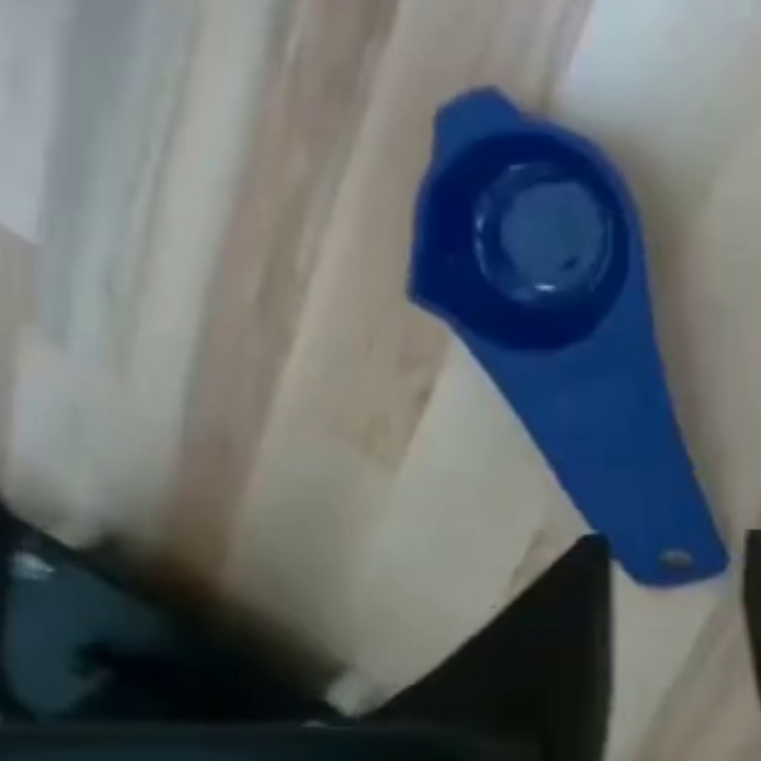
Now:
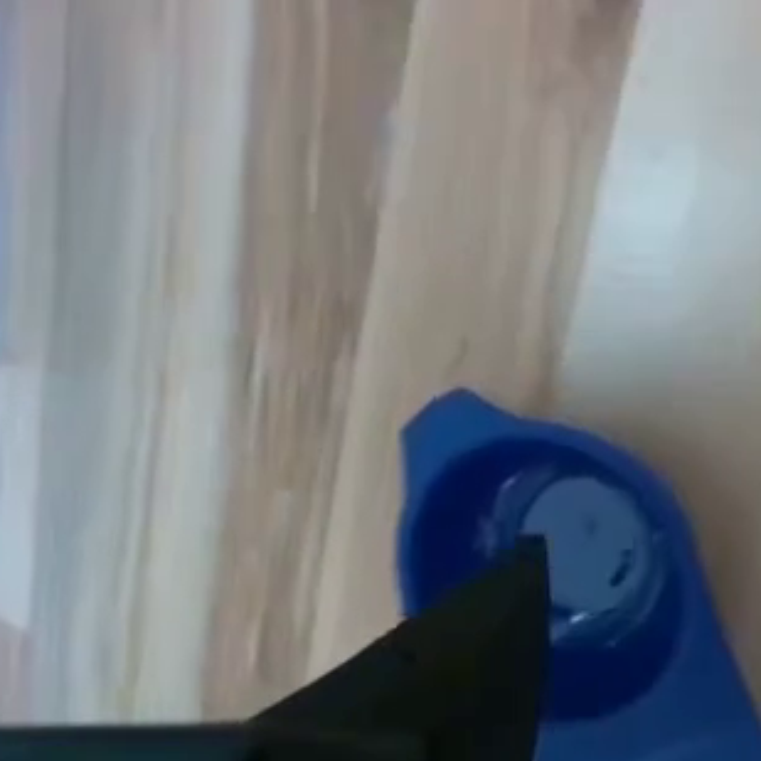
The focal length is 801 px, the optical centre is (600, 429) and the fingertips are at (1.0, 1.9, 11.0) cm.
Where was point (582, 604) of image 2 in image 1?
[546, 278]
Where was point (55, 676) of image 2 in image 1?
[59, 284]
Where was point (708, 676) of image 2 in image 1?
[629, 339]
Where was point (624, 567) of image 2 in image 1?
[581, 254]
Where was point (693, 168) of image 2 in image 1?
out of view
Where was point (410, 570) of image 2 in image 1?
[423, 222]
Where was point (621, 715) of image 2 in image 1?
[561, 352]
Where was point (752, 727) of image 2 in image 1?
[655, 382]
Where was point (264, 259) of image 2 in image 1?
out of view
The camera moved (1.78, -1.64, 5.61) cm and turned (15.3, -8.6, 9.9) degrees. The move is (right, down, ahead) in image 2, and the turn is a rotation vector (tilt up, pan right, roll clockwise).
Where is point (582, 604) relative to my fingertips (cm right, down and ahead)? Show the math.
In image 1: (546, 278)
Lens distortion: small
Without the rotation = (546, 278) rotated by (-15.3, 8.6, -9.9) degrees = (660, 494)
Shift in y = 494 − 604 = -110 px
Pixels from centre = 494 − 429 = 65 px
Depth = (focal length × move down − pixels from centre × move ahead) ÷ shift = (801 × (-1.64) − 65 × 5.61) ÷ (-110) = (-1313.64 − 364.65) ÷ (-110) = -1678.29 ÷ (-110) = 15.3 cm
Right of the camera = (x − centre x) × depth ÷ focal length = (582 − 600) × 15.3 ÷ 801 = -0.3 cm
Down from the camera = (y − centre y) × depth ÷ focal length = (604 − 429) × 15.3 ÷ 801 = 3.3 cm
Offset = (right, down, depth) − fingertips = (-0.3, 3.3, 15.3) − (1.0, 1.9, 11.0) = (-1.3, 1.4, 4.3) cm
Between the fingers? no
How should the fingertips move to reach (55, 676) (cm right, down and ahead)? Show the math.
In image 1: (59, 284)
Lens distortion: small
Without the rotation = (59, 284) rotated by (-15.3, 8.6, -9.9) degrees = (220, 580)
Shift in x = 220 − 55 = 165 px
Pixels from centre = 220 − 600 = -380 px
Depth = (focal length × move right − pixels from centre × move ahead) ÷ shift = (801 × 1.78 − (-380) × 5.61) ÷ 165 = (1425.78 − (-2131.8)) ÷ 165 = 3557.58 ÷ 165 = 21.6 cm
Right of the camera ≈ -14.9 cm
Down from the camera ≈ 6.7 cm
Offset = (right, down, depth) − fingertips = (-14.9, 6.7, 21.6) − (1.0, 1.9, 11.0) = (-15.9, 4.8, 10.6) cm
Between the fingers? no
